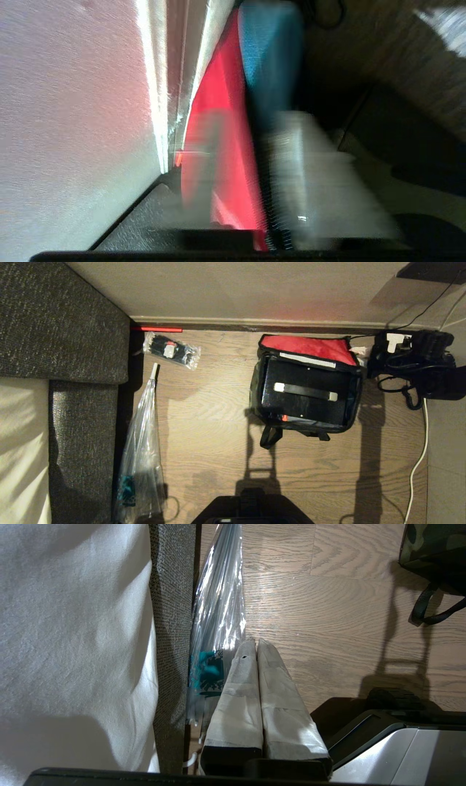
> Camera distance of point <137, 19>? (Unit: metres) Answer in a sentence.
Point <137, 19> appears at a camera distance of 0.188 meters.
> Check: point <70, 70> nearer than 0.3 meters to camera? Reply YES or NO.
YES
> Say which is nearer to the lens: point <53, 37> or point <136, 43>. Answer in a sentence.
Between point <53, 37> and point <136, 43>, the one that comes first in depth is point <53, 37>.
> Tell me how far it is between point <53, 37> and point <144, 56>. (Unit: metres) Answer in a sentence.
A string stretched from point <53, 37> to point <144, 56> would measure 0.088 meters.
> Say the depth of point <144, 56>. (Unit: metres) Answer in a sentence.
In camera coordinates, point <144, 56> has a depth of 0.227 meters.
